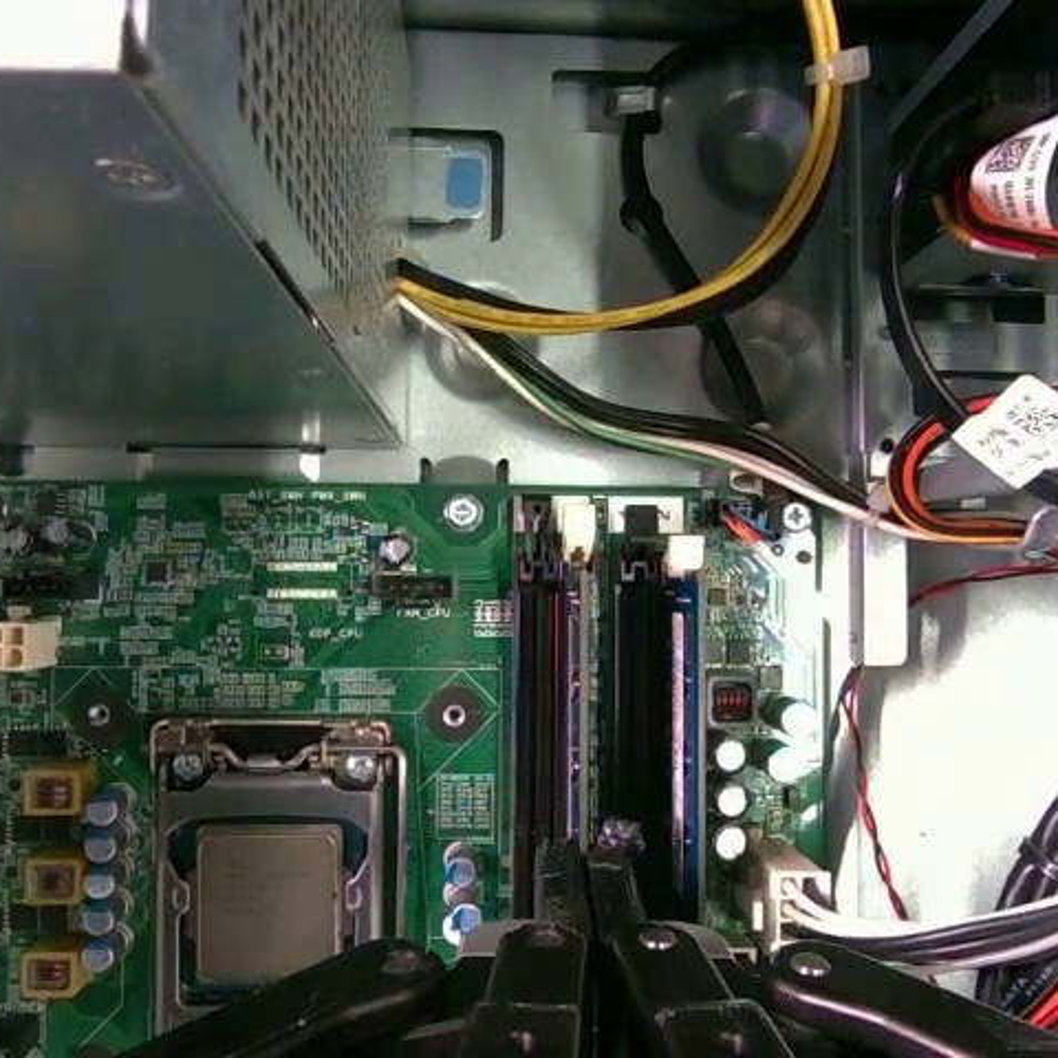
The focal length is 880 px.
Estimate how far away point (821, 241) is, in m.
0.204
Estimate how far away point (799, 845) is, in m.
0.183
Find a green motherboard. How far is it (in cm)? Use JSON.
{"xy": [170, 739], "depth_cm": 18.2}
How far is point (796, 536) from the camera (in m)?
0.192
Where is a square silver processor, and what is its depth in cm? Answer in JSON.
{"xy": [270, 880], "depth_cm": 17.9}
